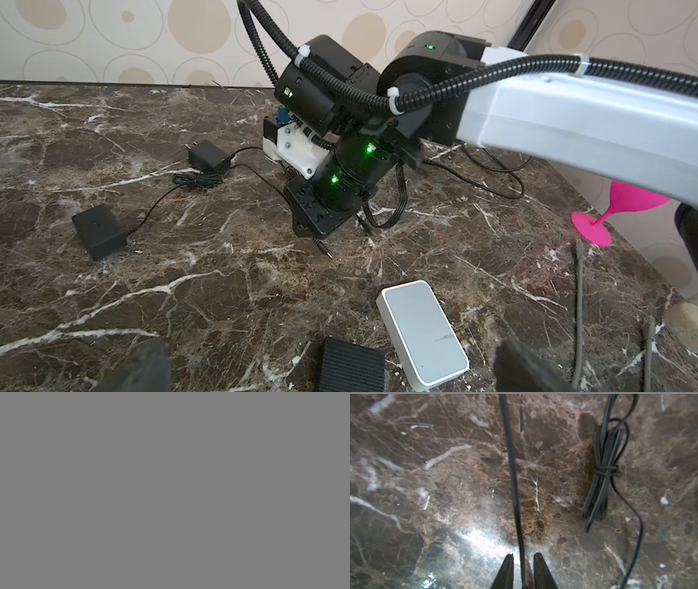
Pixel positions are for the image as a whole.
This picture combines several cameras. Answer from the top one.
To fit around the white box-shaped switch at (x=422, y=335), the fingers should spread 7 cm.
The camera sees the white box-shaped switch at (x=422, y=335) at a depth of 38 cm.
